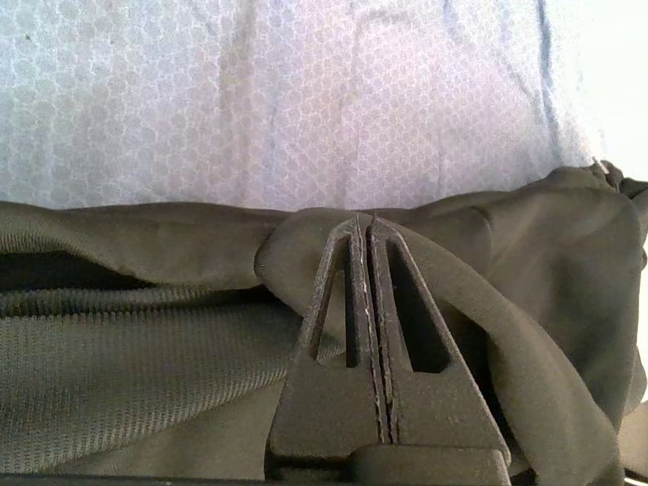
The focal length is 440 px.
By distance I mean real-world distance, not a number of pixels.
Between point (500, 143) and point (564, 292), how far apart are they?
0.406 ft

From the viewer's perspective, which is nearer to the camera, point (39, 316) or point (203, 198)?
point (39, 316)

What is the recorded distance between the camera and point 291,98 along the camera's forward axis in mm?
233

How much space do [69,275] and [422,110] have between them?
0.227 m

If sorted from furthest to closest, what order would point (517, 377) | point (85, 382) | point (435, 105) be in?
1. point (435, 105)
2. point (517, 377)
3. point (85, 382)

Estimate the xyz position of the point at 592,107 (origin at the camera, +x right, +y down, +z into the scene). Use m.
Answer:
(0.255, -0.129, 0.420)

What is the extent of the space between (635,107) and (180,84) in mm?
494

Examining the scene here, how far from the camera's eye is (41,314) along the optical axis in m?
0.154

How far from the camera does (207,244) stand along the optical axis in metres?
0.174

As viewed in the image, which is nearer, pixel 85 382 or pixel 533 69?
pixel 85 382

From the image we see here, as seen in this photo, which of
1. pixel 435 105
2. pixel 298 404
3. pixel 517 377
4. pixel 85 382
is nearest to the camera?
pixel 298 404

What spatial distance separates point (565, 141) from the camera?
1.306 feet

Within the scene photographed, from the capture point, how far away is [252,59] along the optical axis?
0.712ft

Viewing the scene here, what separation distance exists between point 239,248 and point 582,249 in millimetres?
229

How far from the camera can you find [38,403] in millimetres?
134

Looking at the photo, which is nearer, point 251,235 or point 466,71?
point 251,235

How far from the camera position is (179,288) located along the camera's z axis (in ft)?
0.564

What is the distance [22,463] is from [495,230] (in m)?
0.230

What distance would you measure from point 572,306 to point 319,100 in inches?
8.30

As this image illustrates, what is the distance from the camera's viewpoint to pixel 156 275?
0.538ft

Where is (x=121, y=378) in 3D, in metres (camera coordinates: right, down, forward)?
(-0.068, 0.045, 0.147)

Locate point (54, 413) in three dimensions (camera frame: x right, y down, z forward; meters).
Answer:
(-0.082, 0.052, 0.133)

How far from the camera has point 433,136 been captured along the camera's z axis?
0.298 m
